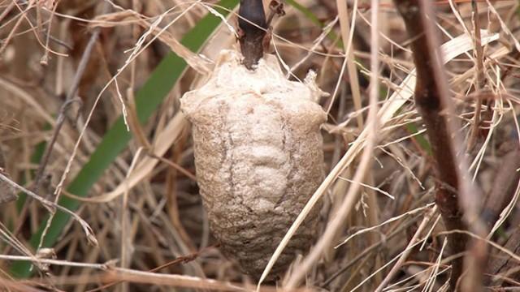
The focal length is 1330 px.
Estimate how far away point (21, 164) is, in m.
0.273
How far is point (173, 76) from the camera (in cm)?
23.9
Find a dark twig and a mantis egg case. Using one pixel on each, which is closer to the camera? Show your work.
Dark twig: at (67, 104), depth ≈ 23.7 cm
Mantis egg case: at (256, 158), depth ≈ 19.3 cm
Depths: 19.3 < 23.7
Answer: mantis egg case
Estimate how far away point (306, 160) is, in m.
0.196
